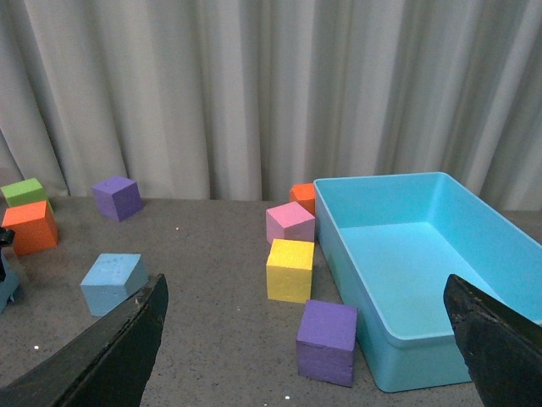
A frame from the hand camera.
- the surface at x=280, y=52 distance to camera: 61 cm
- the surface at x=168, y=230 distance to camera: 62 cm
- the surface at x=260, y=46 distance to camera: 60 cm
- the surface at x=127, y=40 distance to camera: 58 cm
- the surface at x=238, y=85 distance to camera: 61 cm
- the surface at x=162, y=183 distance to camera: 72 cm
